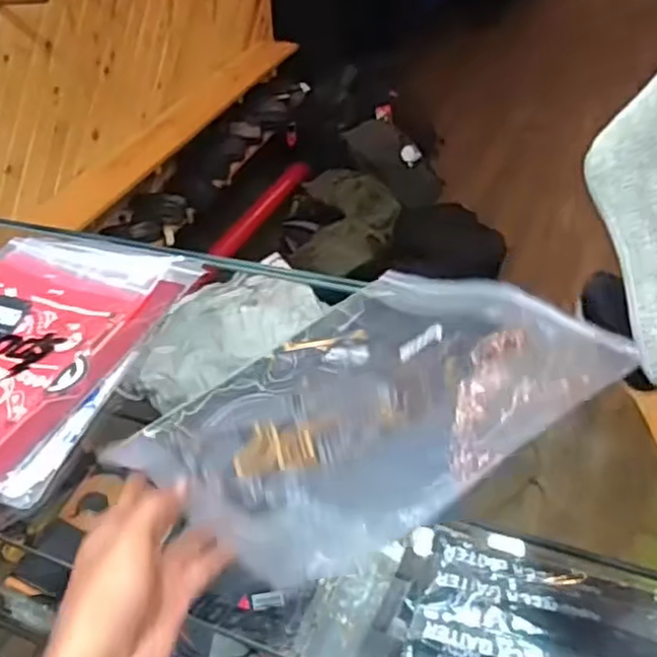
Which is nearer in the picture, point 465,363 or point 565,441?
point 465,363

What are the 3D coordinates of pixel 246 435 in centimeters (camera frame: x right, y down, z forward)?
(-6.4, 8.3, 52.3)

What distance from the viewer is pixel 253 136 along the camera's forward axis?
2811mm

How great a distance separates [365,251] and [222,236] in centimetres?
78.8

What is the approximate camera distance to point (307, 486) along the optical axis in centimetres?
44.6

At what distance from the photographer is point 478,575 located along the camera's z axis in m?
0.740

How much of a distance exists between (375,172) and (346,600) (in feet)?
7.058

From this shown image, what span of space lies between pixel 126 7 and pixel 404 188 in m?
1.217

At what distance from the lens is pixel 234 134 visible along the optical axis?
2734 millimetres

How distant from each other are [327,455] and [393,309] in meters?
0.220

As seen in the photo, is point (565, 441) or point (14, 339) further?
point (565, 441)

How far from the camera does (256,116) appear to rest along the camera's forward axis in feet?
9.251

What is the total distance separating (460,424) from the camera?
1.598ft

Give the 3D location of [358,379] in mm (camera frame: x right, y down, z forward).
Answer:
(23, 44, 584)

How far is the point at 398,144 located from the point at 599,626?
2.323 m

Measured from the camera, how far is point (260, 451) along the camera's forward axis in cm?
50.3

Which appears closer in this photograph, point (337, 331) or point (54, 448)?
point (54, 448)

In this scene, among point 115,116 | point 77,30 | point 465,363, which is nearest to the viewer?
point 465,363

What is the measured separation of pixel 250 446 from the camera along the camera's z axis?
51.0cm

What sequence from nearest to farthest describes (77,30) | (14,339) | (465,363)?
1. (465,363)
2. (14,339)
3. (77,30)

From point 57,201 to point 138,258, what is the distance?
1592mm

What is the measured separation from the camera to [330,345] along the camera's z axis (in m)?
0.650

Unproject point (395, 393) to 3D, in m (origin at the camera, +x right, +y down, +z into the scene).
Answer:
(0.049, 0.051, 0.536)
